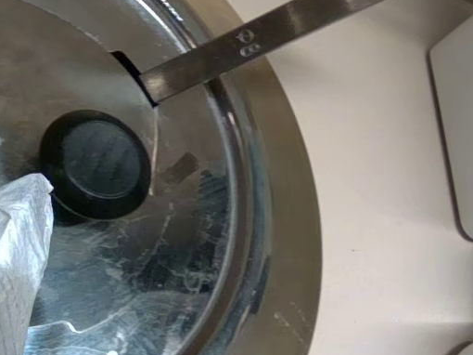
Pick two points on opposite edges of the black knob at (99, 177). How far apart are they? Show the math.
Actual size ≈ 4.2 cm
Edges: (71, 111), (117, 219)
Apparent size = √((117 - 71)² + (219 - 111)²) = 117 px
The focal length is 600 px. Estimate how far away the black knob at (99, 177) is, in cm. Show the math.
Distance = focal length × actual size / apparent size = 600 × 4.2 / 117 = 21.5 cm
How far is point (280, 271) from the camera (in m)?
0.260
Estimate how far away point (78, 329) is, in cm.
20.4
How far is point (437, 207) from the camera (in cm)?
34.3
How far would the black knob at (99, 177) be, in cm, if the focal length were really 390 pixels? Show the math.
Distance = focal length × actual size / apparent size = 390 × 4.2 / 117 = 14.0 cm
